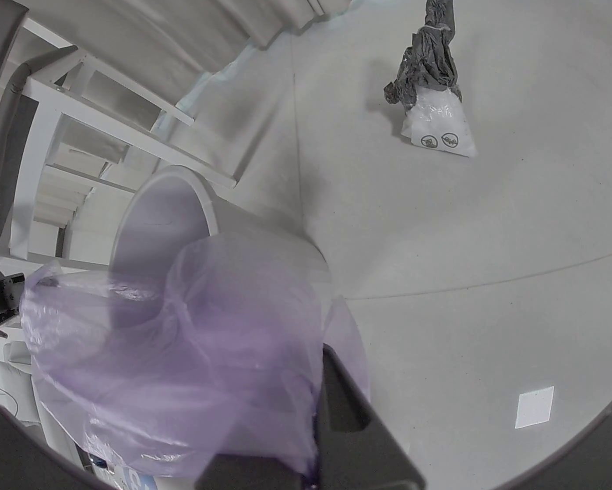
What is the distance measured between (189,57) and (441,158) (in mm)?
826

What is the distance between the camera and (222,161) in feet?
1.71

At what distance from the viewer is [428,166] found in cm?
30.0

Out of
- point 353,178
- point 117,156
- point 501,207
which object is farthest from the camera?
point 117,156

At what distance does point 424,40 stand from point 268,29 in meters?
0.54

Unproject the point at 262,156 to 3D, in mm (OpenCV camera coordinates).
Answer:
(-92, -187, 458)

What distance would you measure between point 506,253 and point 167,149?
0.54m

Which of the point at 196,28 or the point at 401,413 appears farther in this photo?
the point at 196,28

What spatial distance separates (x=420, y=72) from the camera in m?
0.19

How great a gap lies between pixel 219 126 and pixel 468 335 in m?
0.71

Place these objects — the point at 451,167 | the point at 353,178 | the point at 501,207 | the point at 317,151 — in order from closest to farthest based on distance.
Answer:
the point at 501,207, the point at 451,167, the point at 353,178, the point at 317,151

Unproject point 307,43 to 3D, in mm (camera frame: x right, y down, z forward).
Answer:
(4, -518, 458)

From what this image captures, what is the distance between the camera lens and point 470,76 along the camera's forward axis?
0.888ft

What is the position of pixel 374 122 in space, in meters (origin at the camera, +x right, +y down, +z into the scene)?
(0.118, -0.208, 0.349)

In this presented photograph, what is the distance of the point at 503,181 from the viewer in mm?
245

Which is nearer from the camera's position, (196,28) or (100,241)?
(196,28)

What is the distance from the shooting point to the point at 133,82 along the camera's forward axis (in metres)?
0.43

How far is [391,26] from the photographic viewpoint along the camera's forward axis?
0.35 metres

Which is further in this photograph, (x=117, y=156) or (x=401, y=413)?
(x=117, y=156)

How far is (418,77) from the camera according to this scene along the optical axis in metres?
0.20

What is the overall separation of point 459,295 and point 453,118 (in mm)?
230

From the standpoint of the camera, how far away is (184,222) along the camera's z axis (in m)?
0.28

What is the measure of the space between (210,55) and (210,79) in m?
0.14
